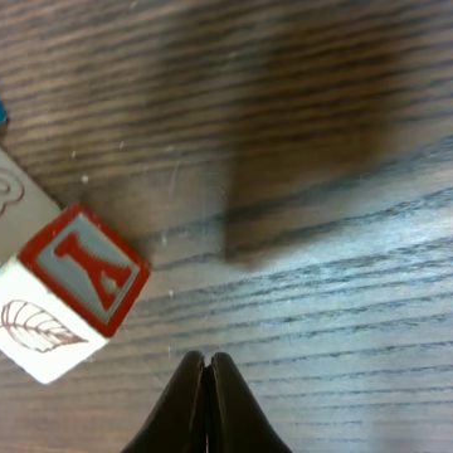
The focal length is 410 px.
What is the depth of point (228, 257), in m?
0.112
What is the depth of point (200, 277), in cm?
11.7
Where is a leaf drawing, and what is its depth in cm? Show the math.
Pixel: (37, 331)
Edges: (1, 313), (72, 344)
Apparent span = sqrt((72 - 1)**2 + (344 - 313)**2) = 77 px
True span ~ 1.9 cm
Distance = focal length * true span / apparent span = 410 * 1.9 / 77 = 10.1 cm
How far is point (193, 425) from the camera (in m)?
0.062
